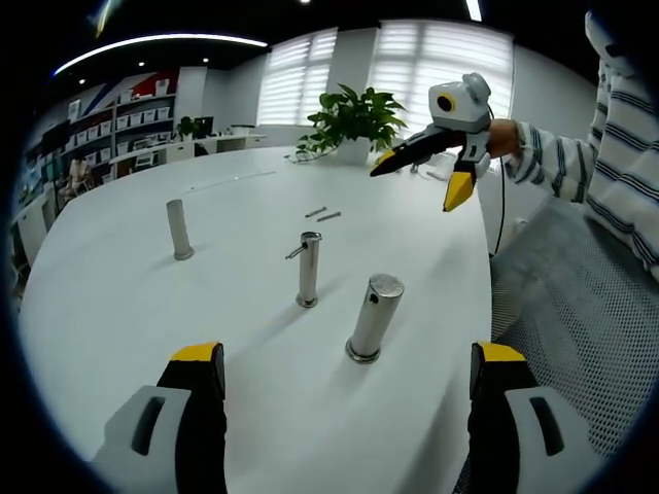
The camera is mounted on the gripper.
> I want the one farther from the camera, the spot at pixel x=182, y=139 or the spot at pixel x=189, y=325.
spot at pixel x=182, y=139
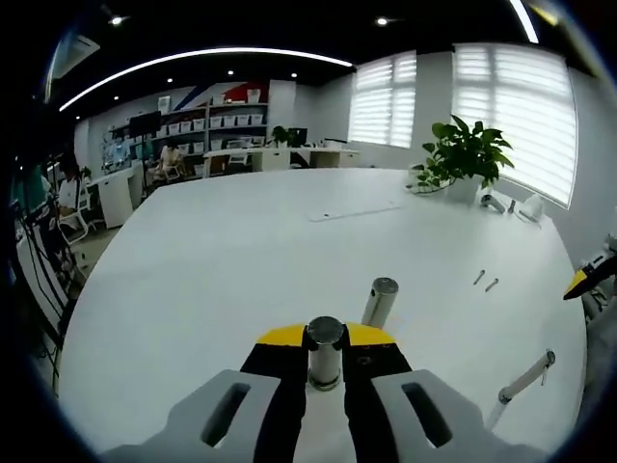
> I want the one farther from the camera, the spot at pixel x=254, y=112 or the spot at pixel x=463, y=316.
spot at pixel x=254, y=112
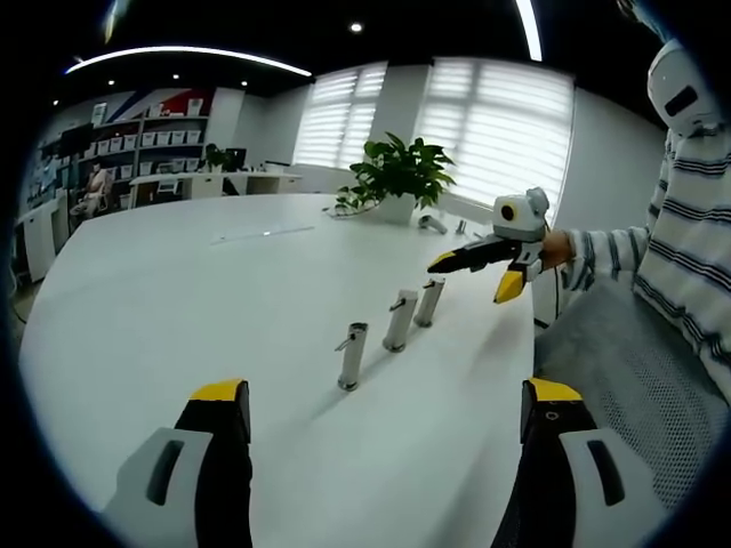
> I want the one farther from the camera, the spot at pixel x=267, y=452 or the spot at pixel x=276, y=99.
spot at pixel x=276, y=99
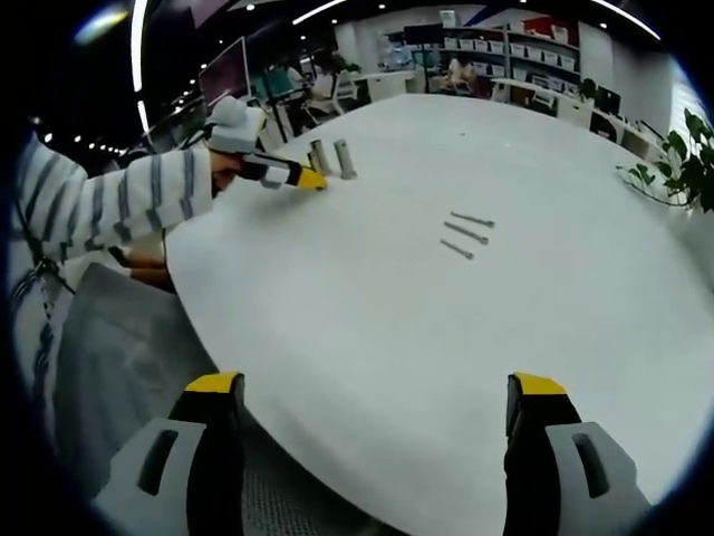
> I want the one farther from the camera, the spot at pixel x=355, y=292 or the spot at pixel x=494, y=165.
spot at pixel x=494, y=165
